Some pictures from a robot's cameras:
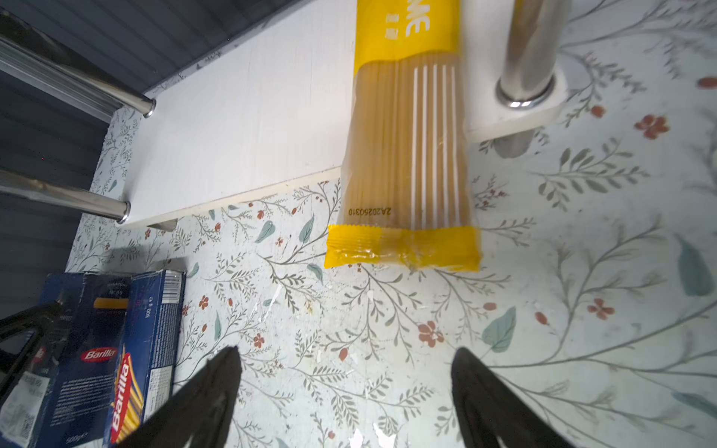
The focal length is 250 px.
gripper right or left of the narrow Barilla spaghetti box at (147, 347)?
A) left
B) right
B) right
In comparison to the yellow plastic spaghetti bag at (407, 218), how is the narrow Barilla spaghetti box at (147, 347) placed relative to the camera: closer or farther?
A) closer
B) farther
B) farther
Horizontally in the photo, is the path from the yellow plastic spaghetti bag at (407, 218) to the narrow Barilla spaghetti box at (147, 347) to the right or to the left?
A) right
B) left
B) left
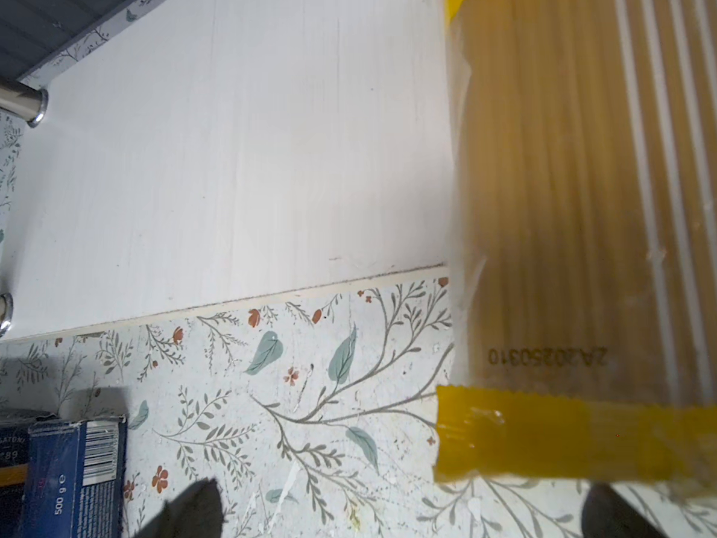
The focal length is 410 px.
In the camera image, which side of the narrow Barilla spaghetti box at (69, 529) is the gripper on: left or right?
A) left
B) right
B) right
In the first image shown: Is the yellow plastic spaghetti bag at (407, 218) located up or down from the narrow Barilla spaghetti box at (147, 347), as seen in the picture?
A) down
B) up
B) up
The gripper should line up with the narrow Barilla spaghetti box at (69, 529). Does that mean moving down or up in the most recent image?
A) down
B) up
A) down
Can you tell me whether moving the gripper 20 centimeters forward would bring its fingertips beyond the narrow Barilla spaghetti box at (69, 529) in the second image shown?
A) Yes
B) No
A) Yes
